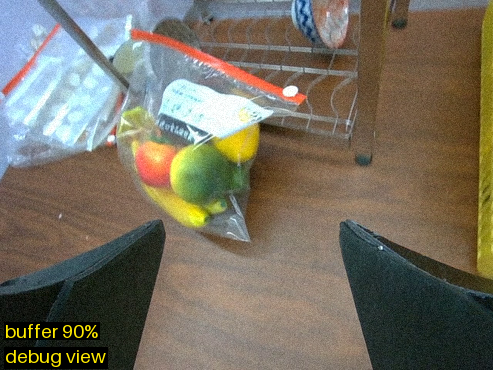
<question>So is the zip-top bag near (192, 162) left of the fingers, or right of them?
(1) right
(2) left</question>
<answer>(2) left</answer>
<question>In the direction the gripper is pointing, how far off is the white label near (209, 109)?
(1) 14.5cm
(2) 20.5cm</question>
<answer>(2) 20.5cm</answer>
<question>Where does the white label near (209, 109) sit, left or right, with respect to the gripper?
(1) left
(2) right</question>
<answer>(1) left</answer>
